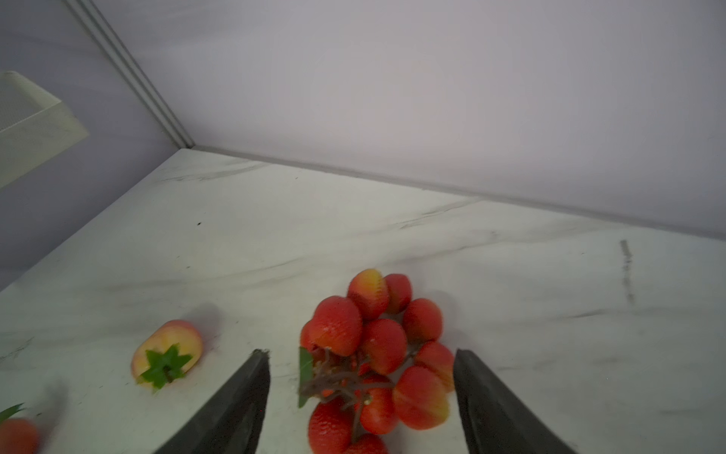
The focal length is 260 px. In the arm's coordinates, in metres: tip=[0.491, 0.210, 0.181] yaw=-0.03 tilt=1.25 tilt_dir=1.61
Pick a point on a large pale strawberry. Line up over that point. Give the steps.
Large pale strawberry: at (170, 352)
Where the gripper would land: (393, 425)
Offset right in the image ≈ -0.206 m
Offset up in the image ≈ 0.058 m
Image right, in the arm's axes = (cos(yaw), sin(yaw)) = (cos(-0.03), sin(-0.03)) = (1.000, -0.030)
Image up, in the arm's axes = (-sin(yaw), cos(yaw)) = (0.030, 1.000)
Move = offset right * image right + offset up * image up = -0.206 * (1.000, -0.030) + 0.058 * (0.030, 1.000) = (-0.204, 0.064) m
Target = tip + move = (0.491, 0.210) + (-0.204, 0.064) = (0.287, 0.274) m
Distance to move = sqrt((-0.204)^2 + 0.064^2) = 0.214 m
Already lined up (within 0.02 m)? 0.214 >= 0.02, so no
